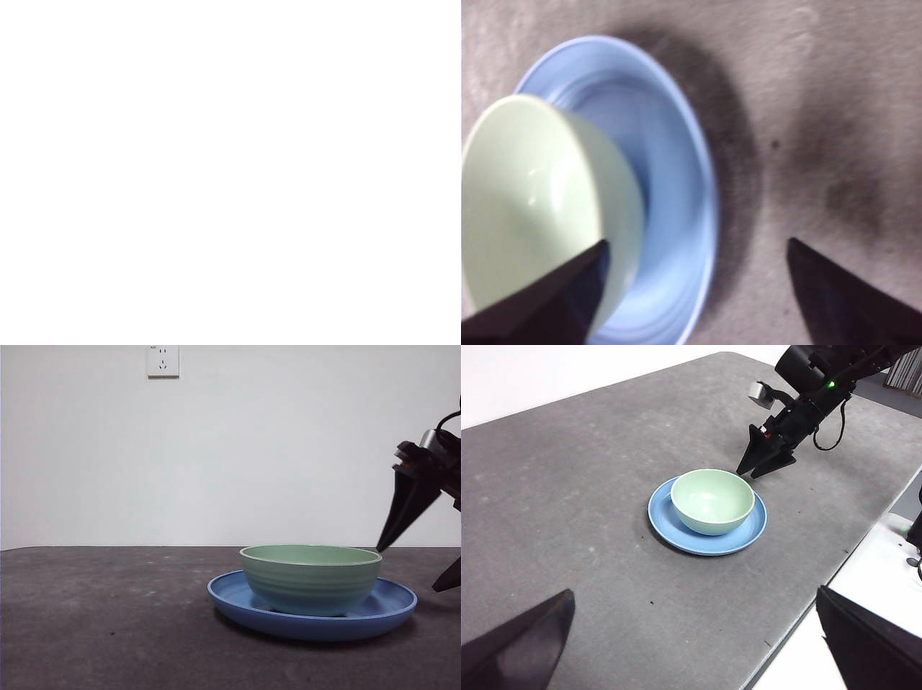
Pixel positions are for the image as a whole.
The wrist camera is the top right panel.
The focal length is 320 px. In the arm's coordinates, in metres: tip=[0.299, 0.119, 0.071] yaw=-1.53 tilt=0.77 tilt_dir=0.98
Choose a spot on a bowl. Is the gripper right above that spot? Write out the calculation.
Bowl: at (532, 200)
Where the gripper would land: (754, 236)
Offset right in the picture ≈ -0.152 m
Offset up in the picture ≈ 0.013 m
Picture right, in the arm's axes = (cos(yaw), sin(yaw)) = (cos(-1.53), sin(-1.53)) = (0.041, -0.999)
Picture up, in the arm's axes = (-sin(yaw), cos(yaw)) = (0.999, 0.041)
Move = offset right × picture right + offset up × picture up = -0.152 × (0.041, -0.999) + 0.013 × (0.999, 0.041) = (0.007, 0.152) m
Goal = tip + move = (0.299, 0.119) + (0.007, 0.152) = (0.306, 0.271) m
Distance to move = √(0.007² + 0.152²) = 0.152 m
Lined up (within 0.02 m)? 0.152 ≥ 0.02, so no
